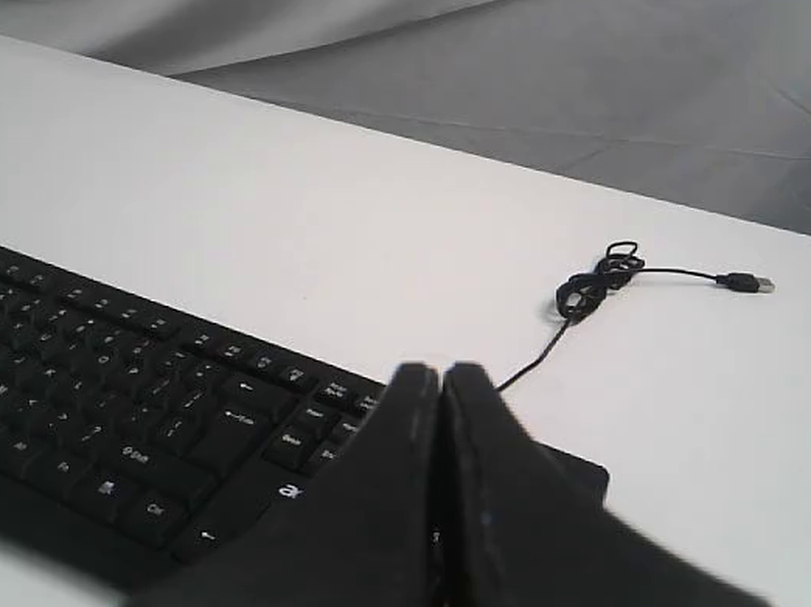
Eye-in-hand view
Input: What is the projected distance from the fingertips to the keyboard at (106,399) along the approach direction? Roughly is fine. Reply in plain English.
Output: Roughly 21 cm ahead of the tips.
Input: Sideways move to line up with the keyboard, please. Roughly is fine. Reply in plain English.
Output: Roughly 15 cm to the left.
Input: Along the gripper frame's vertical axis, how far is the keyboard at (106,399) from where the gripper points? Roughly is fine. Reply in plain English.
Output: The gripper should go 12 cm down.
